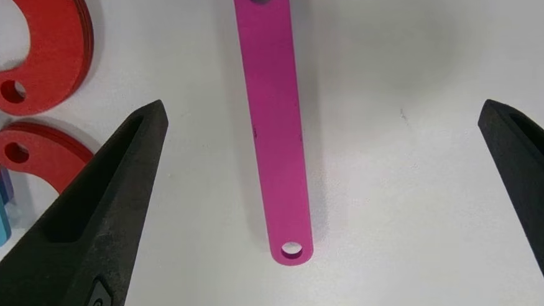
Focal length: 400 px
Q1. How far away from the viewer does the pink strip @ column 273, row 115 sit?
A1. 16.0 cm

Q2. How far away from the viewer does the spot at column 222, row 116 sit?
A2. 17.1 cm

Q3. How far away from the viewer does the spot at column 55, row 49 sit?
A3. 15.5 cm

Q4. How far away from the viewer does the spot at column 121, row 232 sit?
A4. 9.1 cm

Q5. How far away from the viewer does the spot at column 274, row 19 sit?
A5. 14.3 cm

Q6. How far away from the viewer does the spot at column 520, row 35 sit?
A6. 15.0 cm

